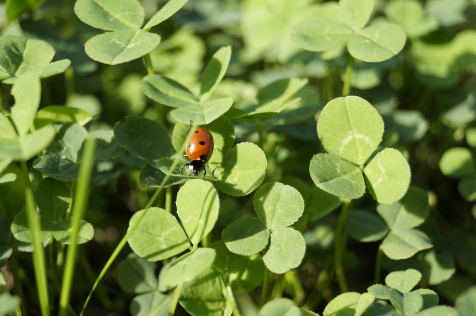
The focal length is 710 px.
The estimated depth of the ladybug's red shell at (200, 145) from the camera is 11.3 centimeters.
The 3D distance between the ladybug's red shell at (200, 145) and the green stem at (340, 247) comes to 3.2 centimeters.
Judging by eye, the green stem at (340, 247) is 12.5 centimeters from the camera.
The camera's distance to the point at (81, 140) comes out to 12.1 centimeters.
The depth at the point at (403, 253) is 11.6 centimeters.
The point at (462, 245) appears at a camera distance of 13.1 centimeters.
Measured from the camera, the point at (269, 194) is 11.0 centimeters away.
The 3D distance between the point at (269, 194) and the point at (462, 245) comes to 4.4 centimeters.
